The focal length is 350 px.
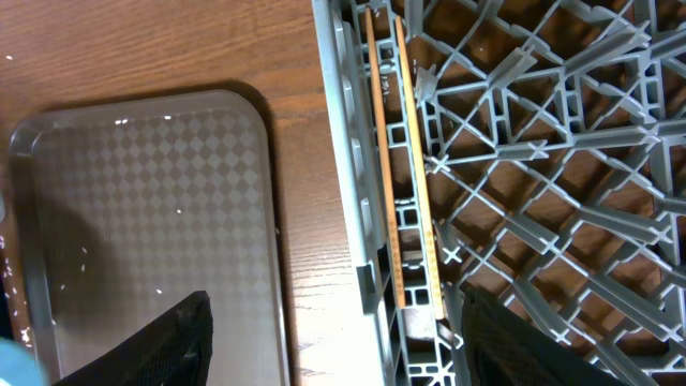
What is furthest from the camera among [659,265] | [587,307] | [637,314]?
[587,307]

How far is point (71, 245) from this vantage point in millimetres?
376

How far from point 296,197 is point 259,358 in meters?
0.164

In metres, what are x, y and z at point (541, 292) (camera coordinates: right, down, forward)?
(0.164, 0.082, 0.281)

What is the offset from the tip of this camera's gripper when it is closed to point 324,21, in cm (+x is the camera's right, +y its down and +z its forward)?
(-0.9, -13.3, 10.6)

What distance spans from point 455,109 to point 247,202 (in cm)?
20.0

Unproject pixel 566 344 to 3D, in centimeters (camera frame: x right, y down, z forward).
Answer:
(18.0, 12.2, 27.4)

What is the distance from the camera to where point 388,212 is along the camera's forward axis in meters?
0.279

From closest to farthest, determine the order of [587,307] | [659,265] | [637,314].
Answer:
[637,314] < [659,265] < [587,307]

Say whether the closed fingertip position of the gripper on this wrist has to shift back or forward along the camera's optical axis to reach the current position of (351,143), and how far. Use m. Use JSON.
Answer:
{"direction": "forward", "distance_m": 0.116}

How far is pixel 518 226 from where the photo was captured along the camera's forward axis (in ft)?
0.768

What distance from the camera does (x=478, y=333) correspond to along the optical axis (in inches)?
3.33

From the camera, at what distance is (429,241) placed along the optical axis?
0.275 m

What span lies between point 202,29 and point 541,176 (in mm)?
319

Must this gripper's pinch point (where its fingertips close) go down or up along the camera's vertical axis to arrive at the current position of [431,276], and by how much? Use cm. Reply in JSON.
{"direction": "down", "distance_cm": 3.3}

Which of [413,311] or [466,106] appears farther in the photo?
[413,311]

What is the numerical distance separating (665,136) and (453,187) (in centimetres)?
14.0

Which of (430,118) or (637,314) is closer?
(637,314)

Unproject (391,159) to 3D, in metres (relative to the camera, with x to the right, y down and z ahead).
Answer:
(0.043, -0.027, 0.288)

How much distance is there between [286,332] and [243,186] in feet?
0.480

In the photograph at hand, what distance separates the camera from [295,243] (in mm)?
324

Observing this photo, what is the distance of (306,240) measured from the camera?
12.65 inches

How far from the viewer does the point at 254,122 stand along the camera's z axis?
1.040 feet

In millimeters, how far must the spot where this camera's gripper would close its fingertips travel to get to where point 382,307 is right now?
151

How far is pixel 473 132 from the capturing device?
264mm

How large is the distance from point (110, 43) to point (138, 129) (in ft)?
0.301
